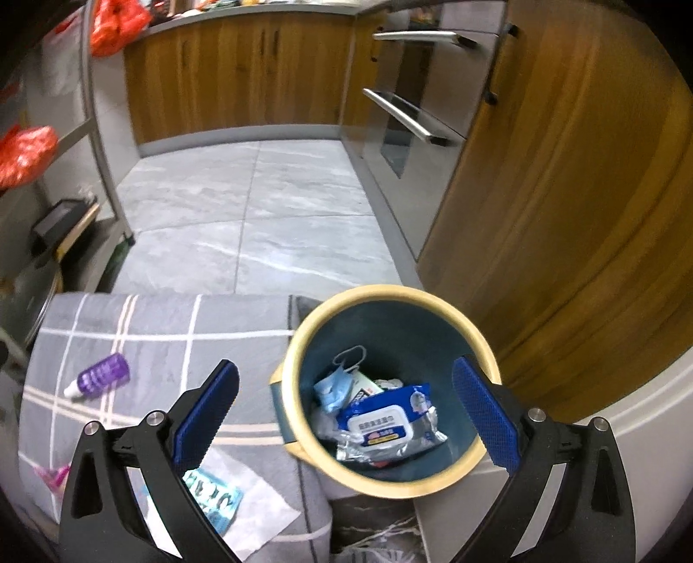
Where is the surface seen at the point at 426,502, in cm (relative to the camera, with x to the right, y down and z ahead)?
(13.3, 36.5, 32.4)

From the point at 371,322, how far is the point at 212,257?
0.54 metres

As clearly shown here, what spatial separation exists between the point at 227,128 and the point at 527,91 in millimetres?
1401

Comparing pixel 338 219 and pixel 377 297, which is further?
pixel 338 219

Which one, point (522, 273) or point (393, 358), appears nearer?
point (522, 273)

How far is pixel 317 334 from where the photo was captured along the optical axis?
1.021 ft

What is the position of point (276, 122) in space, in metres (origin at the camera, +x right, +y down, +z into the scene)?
(-0.377, -0.870, 1.189)

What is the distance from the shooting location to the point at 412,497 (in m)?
0.19

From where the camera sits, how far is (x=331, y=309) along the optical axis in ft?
1.03

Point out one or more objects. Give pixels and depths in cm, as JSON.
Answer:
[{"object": "light blue face mask", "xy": [334, 390], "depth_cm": 39.1}, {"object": "blue wipes pack", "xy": [386, 425], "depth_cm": 35.1}]

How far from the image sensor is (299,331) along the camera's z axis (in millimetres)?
289

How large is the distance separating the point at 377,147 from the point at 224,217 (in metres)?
0.56

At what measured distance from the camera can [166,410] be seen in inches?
9.12

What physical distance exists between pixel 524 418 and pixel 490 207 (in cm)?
36.5

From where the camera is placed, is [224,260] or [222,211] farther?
[222,211]

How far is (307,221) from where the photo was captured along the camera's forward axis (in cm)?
83.4

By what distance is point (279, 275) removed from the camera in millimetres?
680

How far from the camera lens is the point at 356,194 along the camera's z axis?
0.98 meters
